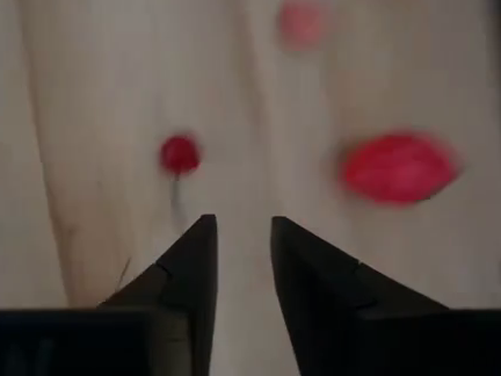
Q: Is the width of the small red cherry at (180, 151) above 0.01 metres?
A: Yes
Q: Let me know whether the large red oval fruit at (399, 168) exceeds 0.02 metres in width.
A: Yes
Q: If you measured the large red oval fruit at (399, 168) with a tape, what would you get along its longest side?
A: I'd guess 0.061 metres.
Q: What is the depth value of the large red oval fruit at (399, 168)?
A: It's about 0.220 metres away.
